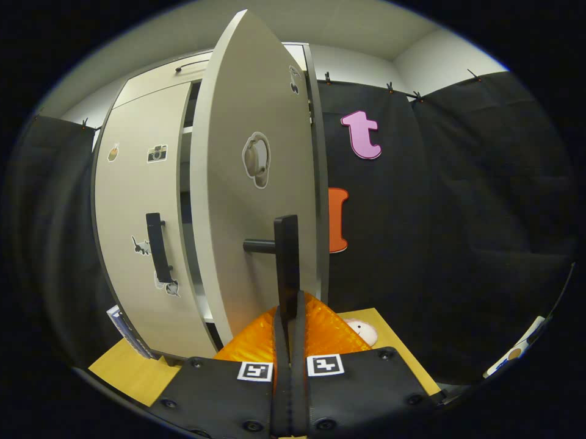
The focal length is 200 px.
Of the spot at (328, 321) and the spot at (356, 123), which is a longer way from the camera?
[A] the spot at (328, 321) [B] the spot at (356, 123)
[B]
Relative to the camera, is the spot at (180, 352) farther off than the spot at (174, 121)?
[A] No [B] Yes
[B]
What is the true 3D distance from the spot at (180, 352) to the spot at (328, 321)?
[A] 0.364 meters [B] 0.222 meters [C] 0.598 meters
[B]
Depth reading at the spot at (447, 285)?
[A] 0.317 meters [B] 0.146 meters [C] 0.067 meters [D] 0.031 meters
[A]
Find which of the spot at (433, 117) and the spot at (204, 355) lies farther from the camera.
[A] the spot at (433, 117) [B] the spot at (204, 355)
[A]
